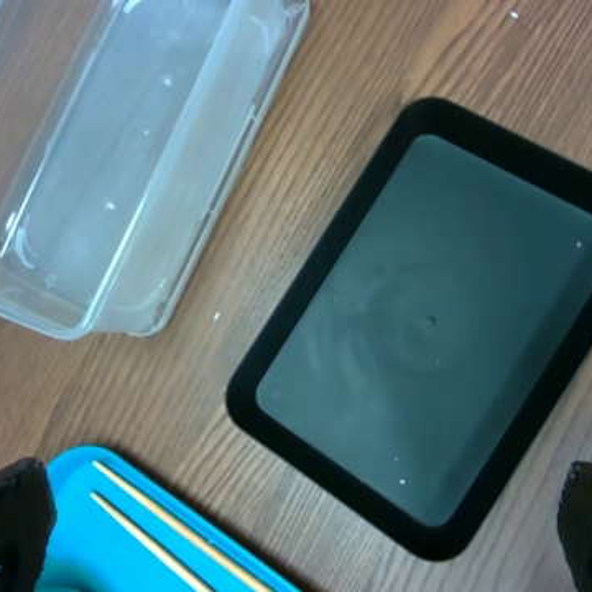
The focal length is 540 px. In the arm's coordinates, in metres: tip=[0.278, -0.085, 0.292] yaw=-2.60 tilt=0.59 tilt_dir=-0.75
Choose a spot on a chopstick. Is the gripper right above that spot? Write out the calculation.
Chopstick: at (166, 558)
Going straight down, the gripper lands at: (379, 397)
Gap right in the image ≈ -0.159 m
Gap up in the image ≈ -0.121 m
Image right, in the arm's axes = (cos(yaw), sin(yaw)) = (cos(-2.60), sin(-2.60)) = (-0.857, -0.516)
Image up, in the arm's axes = (-sin(yaw), cos(yaw)) = (0.516, -0.857)
Move = gap right × image right + gap up × image up = -0.159 × (-0.857, -0.516) + (-0.121) × (0.516, -0.857) = (0.074, 0.186) m
Target = tip + move = (0.278, -0.085) + (0.074, 0.186) = (0.352, 0.101) m
Distance to move = √(0.074² + 0.186²) = 0.200 m
Lined up (within 0.02 m)? 0.200 ≥ 0.02, so no
